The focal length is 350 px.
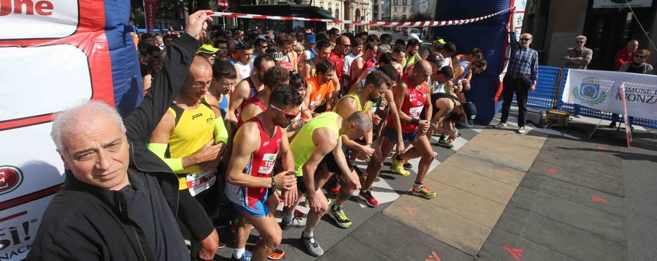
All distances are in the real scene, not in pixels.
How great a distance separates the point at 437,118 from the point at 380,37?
14.5ft

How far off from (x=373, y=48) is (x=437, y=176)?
8.27ft

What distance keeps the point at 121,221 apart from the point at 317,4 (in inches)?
2367

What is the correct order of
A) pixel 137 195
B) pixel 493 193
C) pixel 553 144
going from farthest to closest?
1. pixel 553 144
2. pixel 493 193
3. pixel 137 195

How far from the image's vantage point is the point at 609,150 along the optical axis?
6152 millimetres

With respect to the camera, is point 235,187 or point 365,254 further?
point 365,254

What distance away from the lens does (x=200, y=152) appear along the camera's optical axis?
93.5 inches

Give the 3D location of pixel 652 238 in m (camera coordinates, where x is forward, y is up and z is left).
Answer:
(3.61, -1.12, -3.34)

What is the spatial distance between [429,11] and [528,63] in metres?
57.8

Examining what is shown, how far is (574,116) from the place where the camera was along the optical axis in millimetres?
8055

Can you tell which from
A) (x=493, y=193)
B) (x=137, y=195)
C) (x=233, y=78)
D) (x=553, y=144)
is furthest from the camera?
(x=553, y=144)

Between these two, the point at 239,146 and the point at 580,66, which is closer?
the point at 239,146

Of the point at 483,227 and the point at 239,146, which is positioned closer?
the point at 239,146

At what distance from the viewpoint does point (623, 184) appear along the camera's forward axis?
4.89m

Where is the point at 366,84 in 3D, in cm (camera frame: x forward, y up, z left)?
(374, 49, -40)

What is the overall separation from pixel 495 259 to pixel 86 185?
3307 millimetres

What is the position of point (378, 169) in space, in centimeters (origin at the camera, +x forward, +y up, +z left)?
(420, -47, -60)

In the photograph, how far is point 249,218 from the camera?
2.61 meters

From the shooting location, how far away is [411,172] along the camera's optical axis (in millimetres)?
5234

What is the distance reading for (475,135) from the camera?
7.05m

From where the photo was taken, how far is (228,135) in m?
2.76

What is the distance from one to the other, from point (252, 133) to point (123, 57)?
0.90 m

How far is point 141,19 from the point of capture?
126ft
